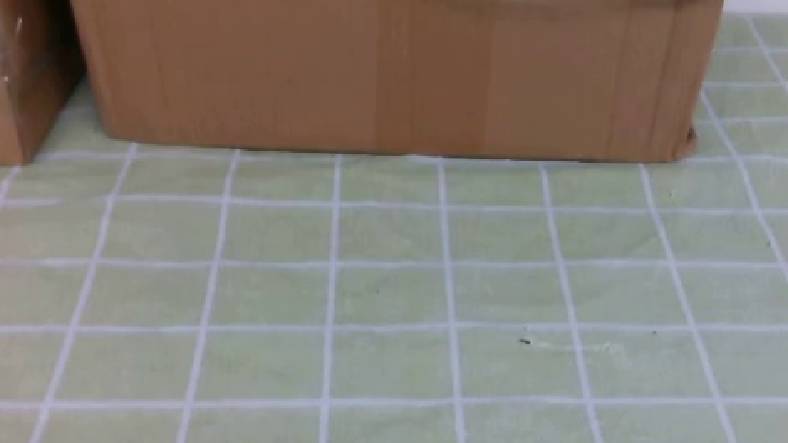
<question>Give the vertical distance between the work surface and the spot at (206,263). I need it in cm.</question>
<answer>roughly 0.0 centimeters</answer>
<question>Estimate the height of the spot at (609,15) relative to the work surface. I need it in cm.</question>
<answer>roughly 7.7 centimeters</answer>
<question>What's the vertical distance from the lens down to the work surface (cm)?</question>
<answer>roughly 26.8 centimeters</answer>
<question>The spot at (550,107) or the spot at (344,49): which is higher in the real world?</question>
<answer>the spot at (344,49)</answer>
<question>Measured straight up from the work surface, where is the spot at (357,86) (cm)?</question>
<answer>roughly 3.6 centimeters</answer>
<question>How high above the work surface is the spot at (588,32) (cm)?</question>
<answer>roughly 6.8 centimeters</answer>
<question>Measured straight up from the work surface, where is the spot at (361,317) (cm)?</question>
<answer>roughly 0.0 centimeters</answer>
